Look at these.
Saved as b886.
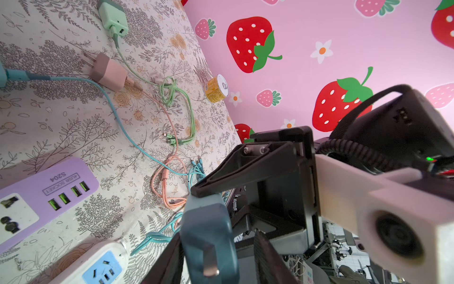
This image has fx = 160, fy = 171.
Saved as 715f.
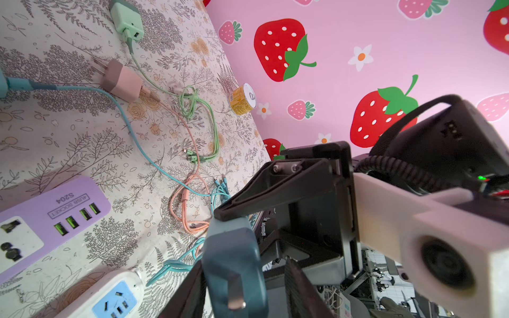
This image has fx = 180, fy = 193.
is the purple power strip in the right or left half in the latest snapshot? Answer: Left
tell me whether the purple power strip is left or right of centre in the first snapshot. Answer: Left
